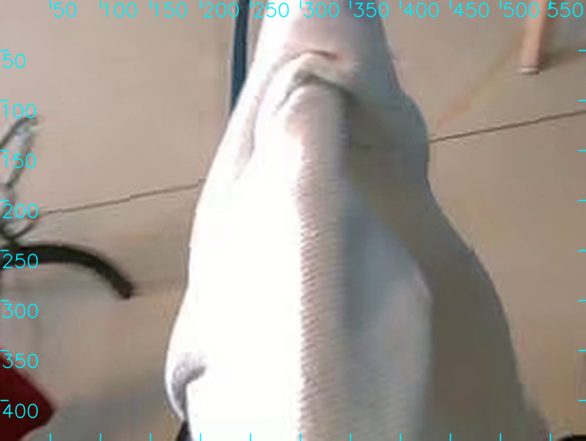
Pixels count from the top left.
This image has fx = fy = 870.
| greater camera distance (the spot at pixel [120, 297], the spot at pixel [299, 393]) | the spot at pixel [120, 297] |
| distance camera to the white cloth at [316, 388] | 63 mm |
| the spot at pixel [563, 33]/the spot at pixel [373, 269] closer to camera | the spot at pixel [373, 269] |
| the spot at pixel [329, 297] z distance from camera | 66 mm |
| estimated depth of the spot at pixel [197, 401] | 72 mm |
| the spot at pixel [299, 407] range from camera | 63 mm |
